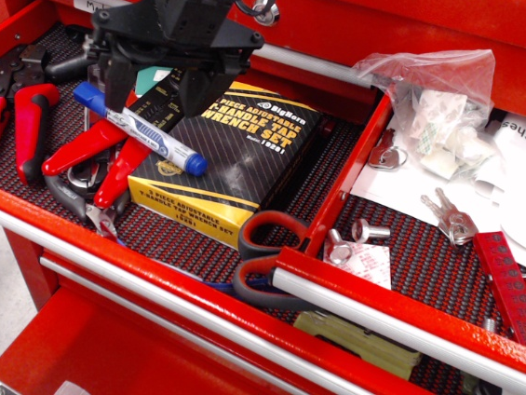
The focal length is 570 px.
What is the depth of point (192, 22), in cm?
29.7
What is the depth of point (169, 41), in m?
0.306
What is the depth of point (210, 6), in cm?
29.0
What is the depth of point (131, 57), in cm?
32.0
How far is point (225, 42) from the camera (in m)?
0.323
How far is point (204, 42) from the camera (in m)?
0.313
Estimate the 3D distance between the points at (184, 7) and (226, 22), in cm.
5.0
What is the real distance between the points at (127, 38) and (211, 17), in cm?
5.4
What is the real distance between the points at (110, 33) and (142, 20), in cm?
2.1
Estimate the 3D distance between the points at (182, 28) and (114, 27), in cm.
3.5
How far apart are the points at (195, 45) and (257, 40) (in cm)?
4.2
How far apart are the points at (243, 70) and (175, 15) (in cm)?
7.7
